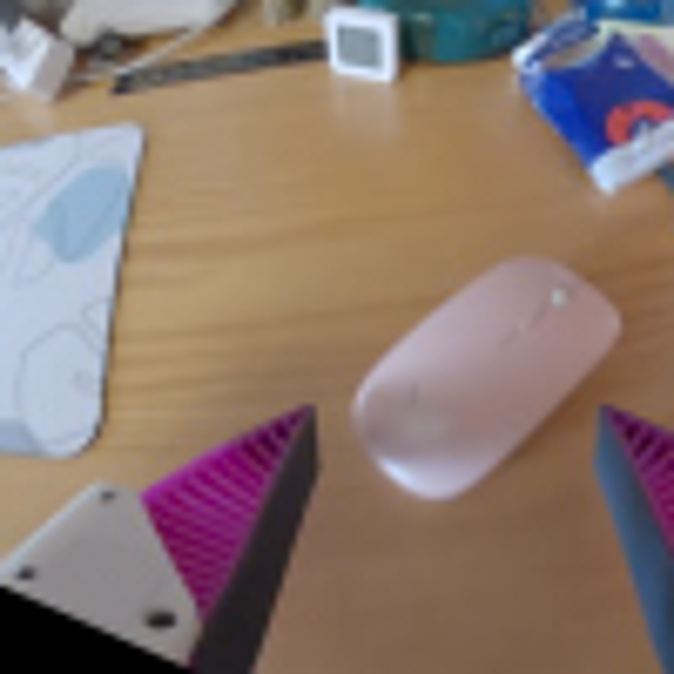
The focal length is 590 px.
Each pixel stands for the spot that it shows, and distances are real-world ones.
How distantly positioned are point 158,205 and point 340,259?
108 millimetres

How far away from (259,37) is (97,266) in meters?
0.213

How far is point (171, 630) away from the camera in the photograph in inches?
3.13

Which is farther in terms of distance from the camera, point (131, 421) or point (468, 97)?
point (468, 97)

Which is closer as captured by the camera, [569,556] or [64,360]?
[569,556]

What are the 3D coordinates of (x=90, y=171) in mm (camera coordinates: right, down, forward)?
(-150, -88, 322)

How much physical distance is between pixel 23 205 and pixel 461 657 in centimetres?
32.1

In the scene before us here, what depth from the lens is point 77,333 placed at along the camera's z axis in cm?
26.5

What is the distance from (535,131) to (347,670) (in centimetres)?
28.4

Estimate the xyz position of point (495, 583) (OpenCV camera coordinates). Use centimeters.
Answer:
(5.0, 9.0, 19.1)

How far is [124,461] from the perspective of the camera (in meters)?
0.231

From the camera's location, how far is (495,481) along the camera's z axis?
0.690 ft

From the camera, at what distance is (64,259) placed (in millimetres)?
289

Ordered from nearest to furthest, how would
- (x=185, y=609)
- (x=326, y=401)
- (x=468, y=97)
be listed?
(x=185, y=609)
(x=326, y=401)
(x=468, y=97)

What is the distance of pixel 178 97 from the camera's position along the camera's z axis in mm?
352

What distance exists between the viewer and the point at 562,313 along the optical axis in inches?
8.56

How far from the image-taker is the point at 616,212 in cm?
26.4

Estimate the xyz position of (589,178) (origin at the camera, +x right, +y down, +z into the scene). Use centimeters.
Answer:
(13.1, -7.9, 27.8)

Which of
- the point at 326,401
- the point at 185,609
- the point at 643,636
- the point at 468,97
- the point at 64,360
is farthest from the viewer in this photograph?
the point at 468,97

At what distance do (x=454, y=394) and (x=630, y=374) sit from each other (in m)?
0.079

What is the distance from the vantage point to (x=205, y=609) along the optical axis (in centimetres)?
8.6

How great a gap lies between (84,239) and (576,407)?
0.829 ft
